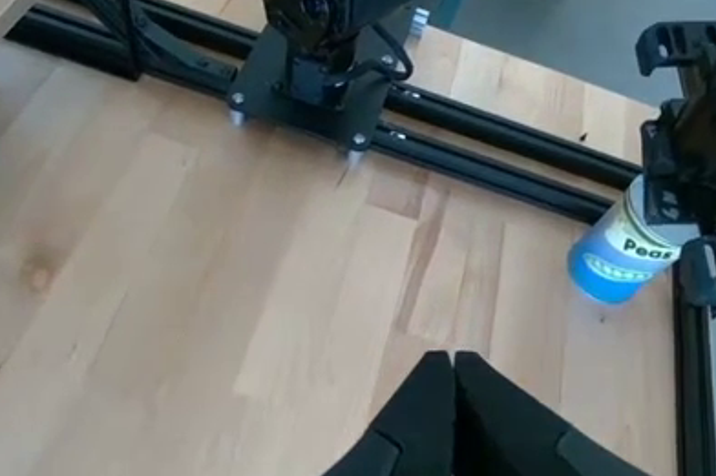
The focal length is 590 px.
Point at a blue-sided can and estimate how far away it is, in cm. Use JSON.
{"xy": [621, 250], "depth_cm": 44.8}
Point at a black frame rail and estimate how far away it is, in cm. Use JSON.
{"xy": [143, 39], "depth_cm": 48.6}
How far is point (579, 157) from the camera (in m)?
0.561
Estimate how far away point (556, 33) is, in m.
2.072
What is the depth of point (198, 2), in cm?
56.6
